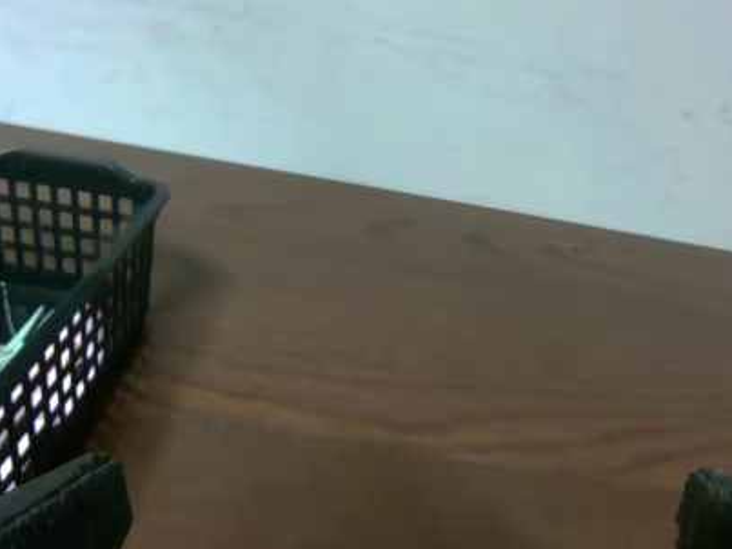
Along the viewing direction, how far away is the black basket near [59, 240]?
roughly 37.2cm
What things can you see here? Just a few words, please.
Basket with items inside, brown wood-grain surface, pale background, dark gripper tips
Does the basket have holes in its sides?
Yes, its sides are a grid of small holes.
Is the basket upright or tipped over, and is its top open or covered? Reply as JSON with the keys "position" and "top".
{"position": "upright", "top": "open"}
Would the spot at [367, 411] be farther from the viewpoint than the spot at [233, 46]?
no
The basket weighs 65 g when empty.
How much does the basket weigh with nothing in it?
It weighs 65 g when empty.
